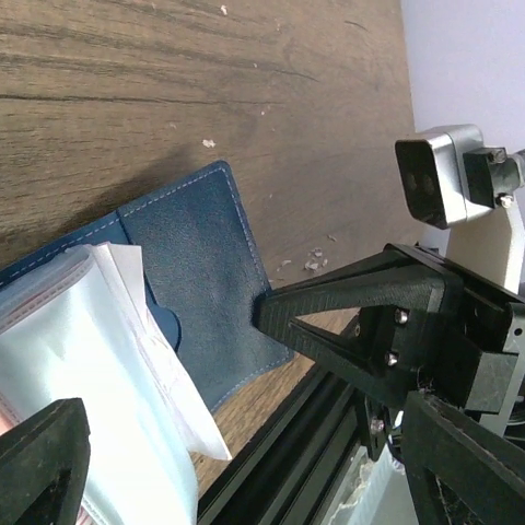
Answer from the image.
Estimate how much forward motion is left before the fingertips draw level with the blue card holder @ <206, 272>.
9.3 cm.
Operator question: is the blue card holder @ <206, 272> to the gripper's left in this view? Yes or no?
Yes.
